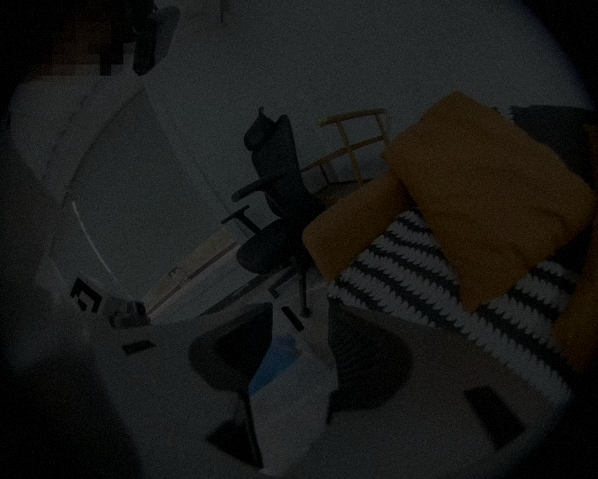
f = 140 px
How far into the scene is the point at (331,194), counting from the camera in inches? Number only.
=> 35
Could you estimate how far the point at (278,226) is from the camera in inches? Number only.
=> 35
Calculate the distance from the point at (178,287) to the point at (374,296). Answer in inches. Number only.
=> 74
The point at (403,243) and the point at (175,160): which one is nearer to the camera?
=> point at (403,243)
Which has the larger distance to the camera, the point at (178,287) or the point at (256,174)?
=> point at (178,287)
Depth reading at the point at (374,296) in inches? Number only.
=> 11
